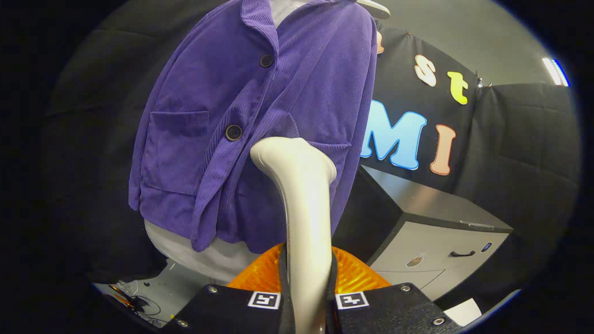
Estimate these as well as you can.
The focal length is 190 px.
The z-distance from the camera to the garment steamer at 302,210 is 124 millimeters.
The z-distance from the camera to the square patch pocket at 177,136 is 236 millimeters.
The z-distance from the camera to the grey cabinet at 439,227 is 227 millimeters.
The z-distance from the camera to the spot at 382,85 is 729 millimeters.
